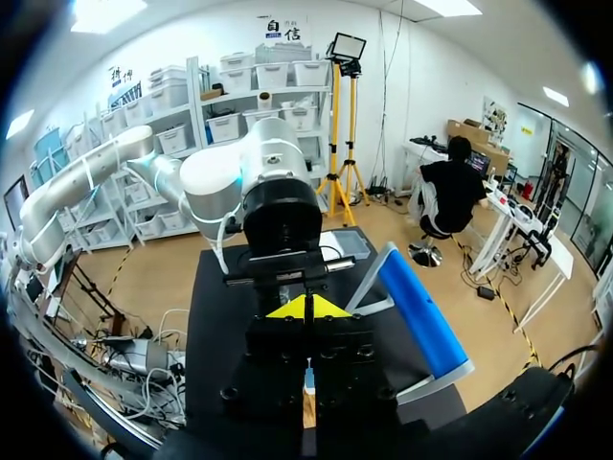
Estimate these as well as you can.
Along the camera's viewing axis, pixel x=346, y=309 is 508 millimeters out.
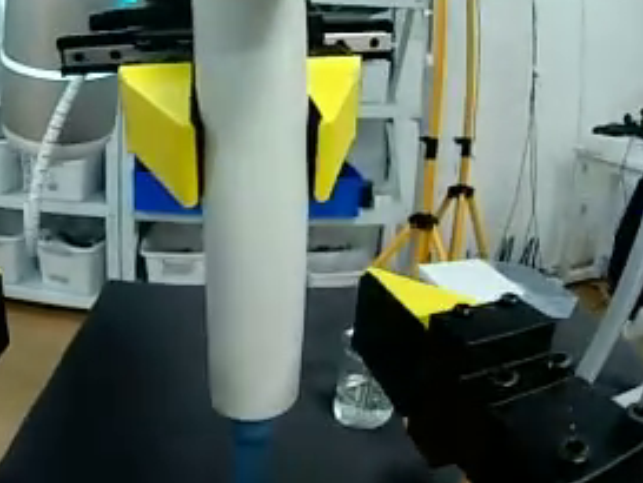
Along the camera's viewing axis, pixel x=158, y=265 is 1925 millimeters out.
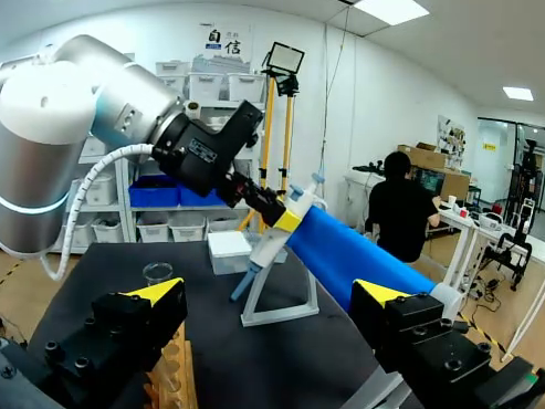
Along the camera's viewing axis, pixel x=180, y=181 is 229 millimeters out.
